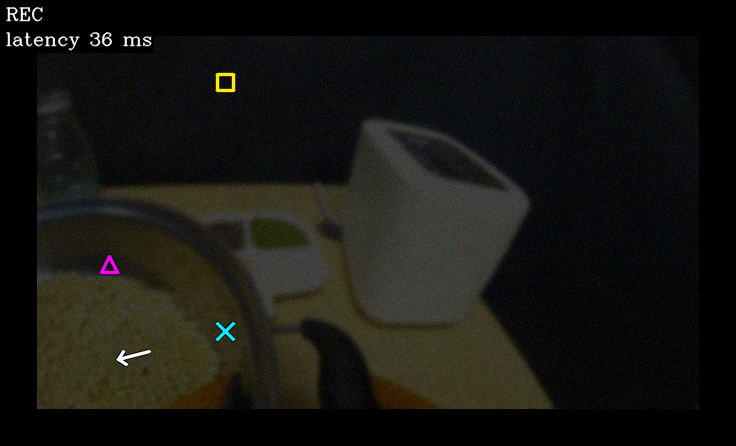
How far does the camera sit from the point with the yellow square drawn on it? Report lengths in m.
0.506 m
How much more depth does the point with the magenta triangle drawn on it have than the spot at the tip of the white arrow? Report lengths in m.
0.046 m
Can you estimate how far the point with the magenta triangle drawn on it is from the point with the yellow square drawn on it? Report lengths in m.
0.481 m
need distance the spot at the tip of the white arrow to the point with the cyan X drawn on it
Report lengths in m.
0.079 m
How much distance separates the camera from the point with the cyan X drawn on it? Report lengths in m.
0.161 m
